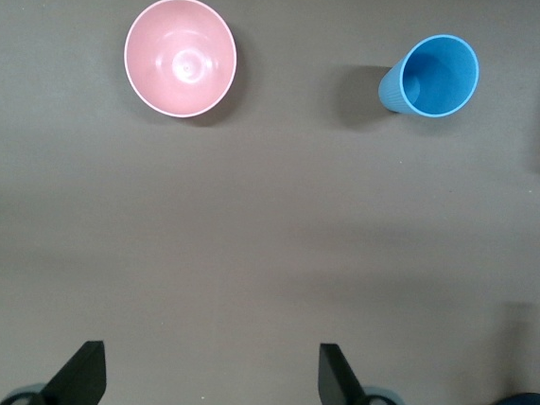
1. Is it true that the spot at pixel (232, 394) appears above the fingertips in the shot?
No.
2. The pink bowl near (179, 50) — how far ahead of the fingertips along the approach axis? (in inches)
Something like 13.3 inches.
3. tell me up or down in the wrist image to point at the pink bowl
That's a move up.
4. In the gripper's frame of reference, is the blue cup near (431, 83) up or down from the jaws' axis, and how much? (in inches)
Nudge it 7.6 inches up.
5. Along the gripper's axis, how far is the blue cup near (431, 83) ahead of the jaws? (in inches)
Roughly 12.3 inches ahead of the tips.
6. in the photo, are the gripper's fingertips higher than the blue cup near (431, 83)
No.
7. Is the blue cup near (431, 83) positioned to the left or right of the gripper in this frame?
Right, no doubt.
